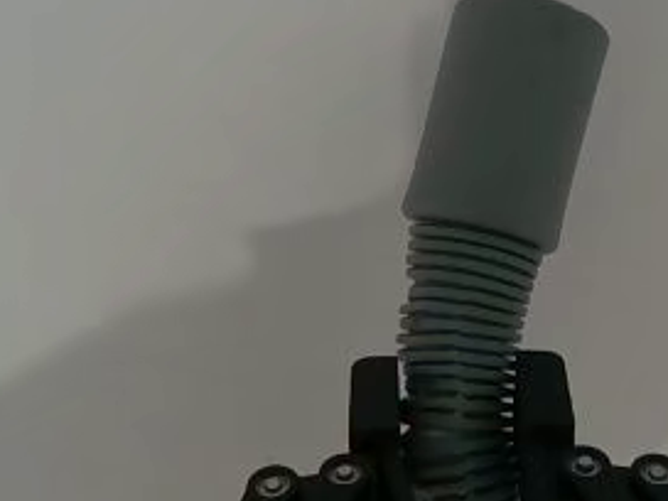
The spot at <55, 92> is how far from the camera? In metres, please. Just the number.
0.189
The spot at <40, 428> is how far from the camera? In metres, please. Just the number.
0.193
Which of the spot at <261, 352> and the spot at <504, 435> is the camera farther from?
spot at <261, 352>
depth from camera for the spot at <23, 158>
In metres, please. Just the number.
0.189
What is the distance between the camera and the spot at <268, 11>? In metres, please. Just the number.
0.190
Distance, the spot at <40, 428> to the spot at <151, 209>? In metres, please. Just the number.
0.048
